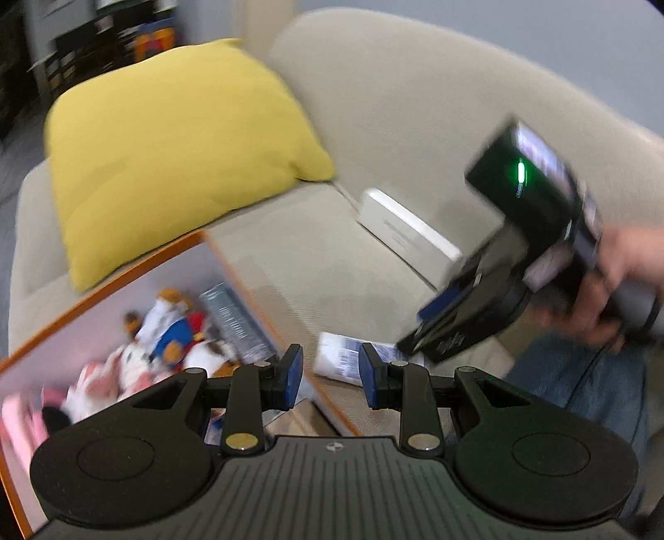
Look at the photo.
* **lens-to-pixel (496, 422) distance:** 62 mm
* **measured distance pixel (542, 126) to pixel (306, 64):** 398 mm
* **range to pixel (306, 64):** 443 mm
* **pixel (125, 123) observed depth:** 311 mm
